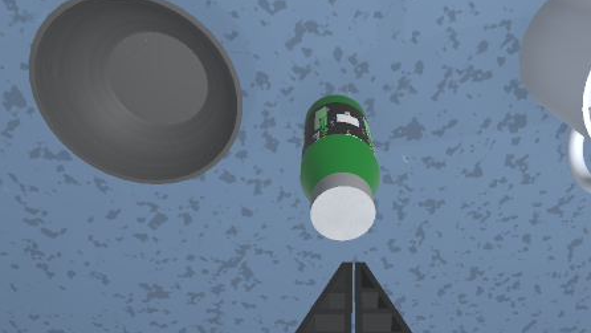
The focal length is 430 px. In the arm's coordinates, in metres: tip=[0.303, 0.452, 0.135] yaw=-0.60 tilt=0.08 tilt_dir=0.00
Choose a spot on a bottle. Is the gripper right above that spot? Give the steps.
Bottle: at (339, 167)
Going straight down, the gripper lands at: (346, 199)
Error right in the picture ~ -0.002 m
Error up in the picture ~ 0.007 m
Picture right, in the arm's axes = (cos(yaw), sin(yaw)) = (cos(-0.60), sin(-0.60)) = (0.825, -0.565)
Picture up, in the arm's axes = (-sin(yaw), cos(yaw)) = (0.565, 0.825)
Move = error right * picture right + error up * picture up = -0.002 * (0.825, -0.565) + 0.007 * (0.565, 0.825) = (0.002, 0.007) m
Goal = tip + move = (0.303, 0.452) + (0.002, 0.007) = (0.305, 0.459) m
Length of the move = sqrt(0.002**2 + 0.007**2) = 0.007 m
Lined up (within 0.02 m)? 0.007 < 0.02, so yes
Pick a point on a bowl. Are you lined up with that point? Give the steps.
Bowl: at (135, 86)
Going straight down, the gripper lands at: (346, 199)
Error right in the picture ~ -0.126 m
Error up in the picture ~ 0.022 m
Picture right, in the arm's axes = (cos(yaw), sin(yaw)) = (cos(-0.60), sin(-0.60)) = (0.825, -0.565)
Picture up, in the arm's axes = (-sin(yaw), cos(yaw)) = (0.565, 0.825)
Move = error right * picture right + error up * picture up = -0.126 * (0.825, -0.565) + 0.022 * (0.565, 0.825) = (-0.092, 0.089) m
Goal = tip + move = (0.303, 0.452) + (-0.092, 0.089) = (0.211, 0.541) m
Length of the move = sqrt((-0.092)**2 + 0.089**2) = 0.128 m
Lined up (within 0.02 m)? 0.128 >= 0.02, so no
